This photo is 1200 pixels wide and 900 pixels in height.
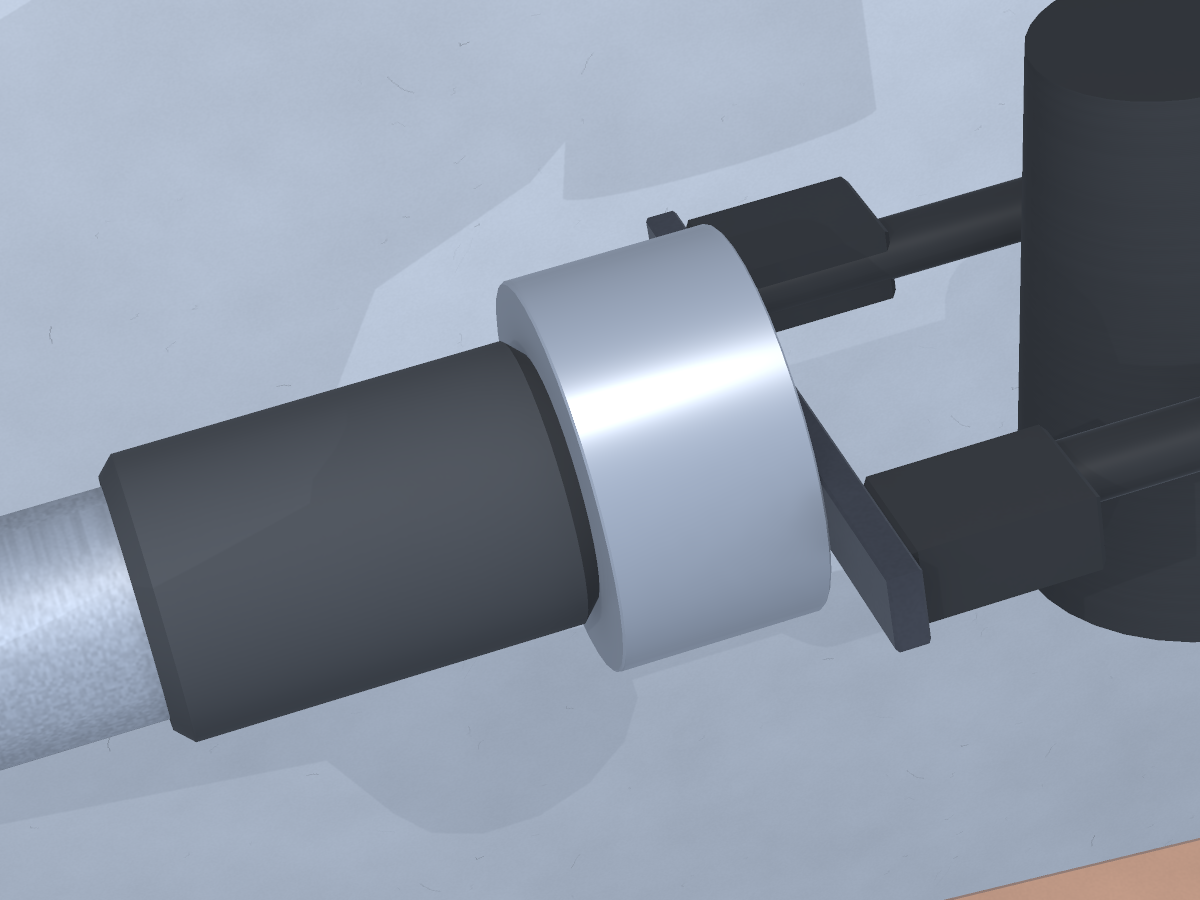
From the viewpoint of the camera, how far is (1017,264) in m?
0.889

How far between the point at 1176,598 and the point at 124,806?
424mm

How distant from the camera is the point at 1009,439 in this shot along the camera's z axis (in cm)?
55.1

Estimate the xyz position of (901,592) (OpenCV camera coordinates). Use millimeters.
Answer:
(47, 22, 526)

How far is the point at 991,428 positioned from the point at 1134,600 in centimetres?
34.1

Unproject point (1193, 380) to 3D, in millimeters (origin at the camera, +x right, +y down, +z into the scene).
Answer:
(100, -12, 569)

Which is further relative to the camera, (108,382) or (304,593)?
(108,382)

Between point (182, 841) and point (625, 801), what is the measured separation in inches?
5.30

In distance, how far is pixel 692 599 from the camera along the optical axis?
21.80 inches

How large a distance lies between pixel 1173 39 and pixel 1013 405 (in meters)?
0.371

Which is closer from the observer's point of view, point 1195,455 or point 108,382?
point 1195,455

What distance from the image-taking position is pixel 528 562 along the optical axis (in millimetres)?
551

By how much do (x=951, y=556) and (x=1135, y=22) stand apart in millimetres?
103

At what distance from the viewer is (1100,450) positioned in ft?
1.800

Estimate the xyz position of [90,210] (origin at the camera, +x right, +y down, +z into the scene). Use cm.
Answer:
(-11.8, -5.5, 78.3)

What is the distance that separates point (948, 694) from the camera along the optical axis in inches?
39.89

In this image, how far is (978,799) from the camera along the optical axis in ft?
3.466

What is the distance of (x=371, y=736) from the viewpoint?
3.107ft

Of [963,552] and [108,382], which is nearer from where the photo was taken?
[963,552]

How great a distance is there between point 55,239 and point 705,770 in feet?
1.002

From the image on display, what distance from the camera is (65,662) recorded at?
1.780ft
